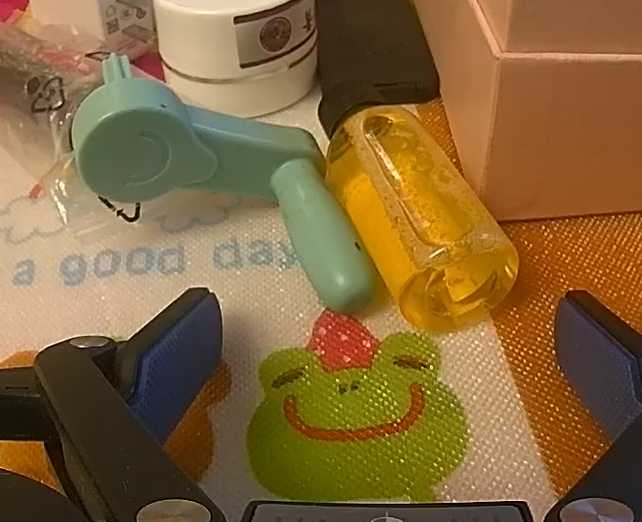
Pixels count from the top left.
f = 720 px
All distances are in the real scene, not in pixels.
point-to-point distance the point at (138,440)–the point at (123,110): 9.8 centimetres
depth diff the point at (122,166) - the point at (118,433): 8.6 centimetres
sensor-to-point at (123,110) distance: 15.8 centimetres
